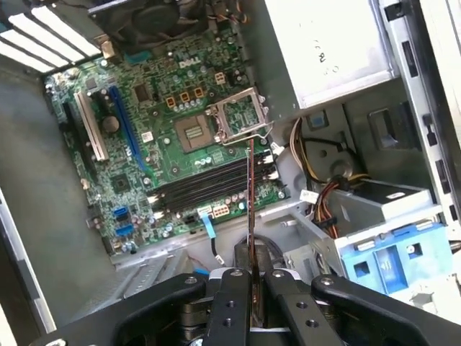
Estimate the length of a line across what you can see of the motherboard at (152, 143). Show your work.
Real span ≈ 25.1 cm
Edge pixels: (77, 167), (267, 109)
Span in the image = sqrt((267 - 77)^2 + (167 - 109)^2) = 199 px
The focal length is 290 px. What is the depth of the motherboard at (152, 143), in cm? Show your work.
Depth = focal length * real span / span in the image = 290 * 25.1 / 199 = 36.6 cm
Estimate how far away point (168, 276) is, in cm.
29.3
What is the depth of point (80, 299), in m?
0.293
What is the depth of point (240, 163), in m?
0.359
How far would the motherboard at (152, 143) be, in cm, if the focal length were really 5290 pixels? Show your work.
Depth = focal length * real span / span in the image = 5290 * 25.1 / 199 = 667.2 cm
